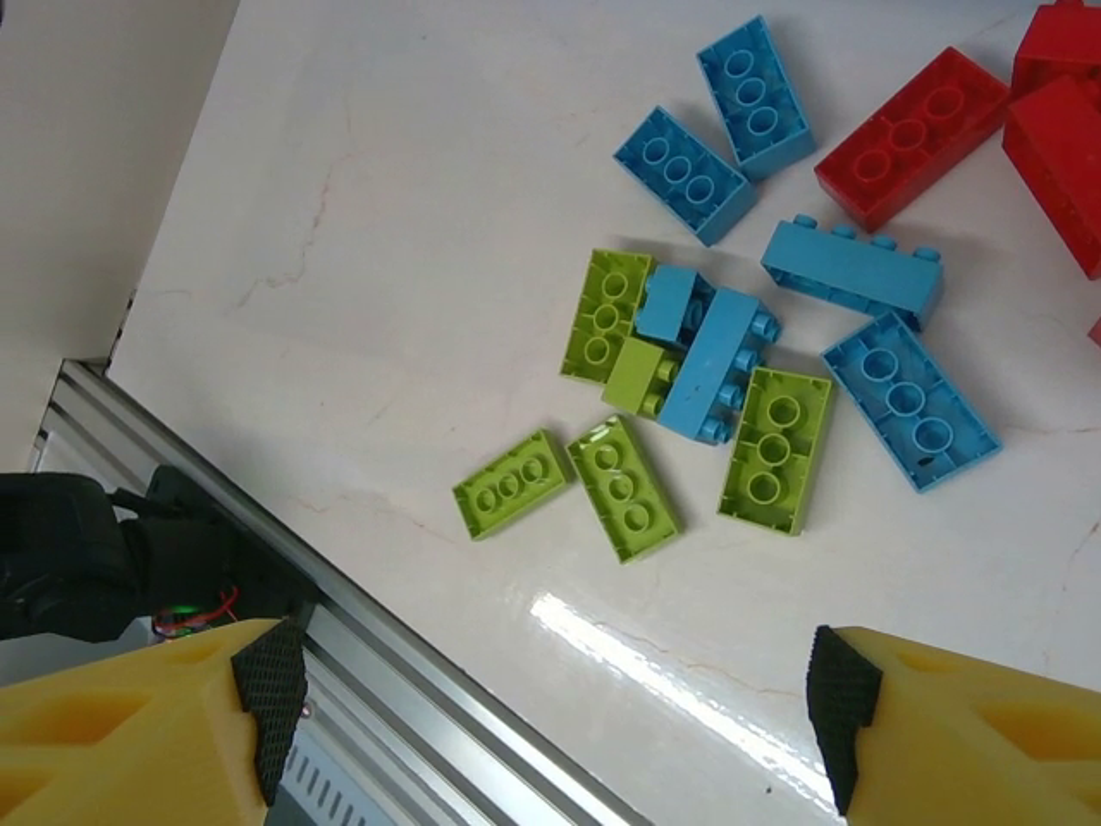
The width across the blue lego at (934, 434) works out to 31mm.
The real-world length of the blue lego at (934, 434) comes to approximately 63mm.
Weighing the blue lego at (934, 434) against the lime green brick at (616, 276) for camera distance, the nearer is the blue lego.
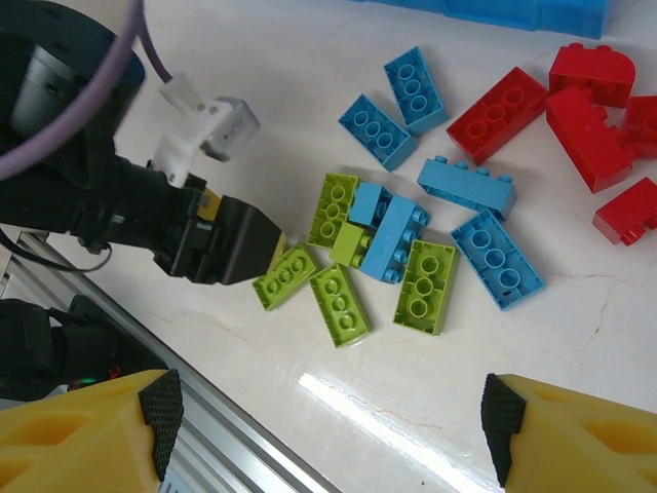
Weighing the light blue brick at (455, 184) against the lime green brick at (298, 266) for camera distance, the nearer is the light blue brick.
